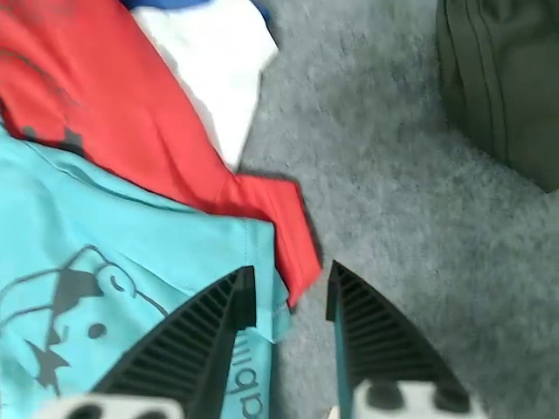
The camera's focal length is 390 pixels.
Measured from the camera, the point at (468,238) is 23.6 cm away.
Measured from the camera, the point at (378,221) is 24.4 cm away.
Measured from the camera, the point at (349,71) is 24.3 cm away.
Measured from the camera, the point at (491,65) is 22.8 cm away.
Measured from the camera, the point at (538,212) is 22.9 cm away.
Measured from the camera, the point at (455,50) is 23.2 cm away.
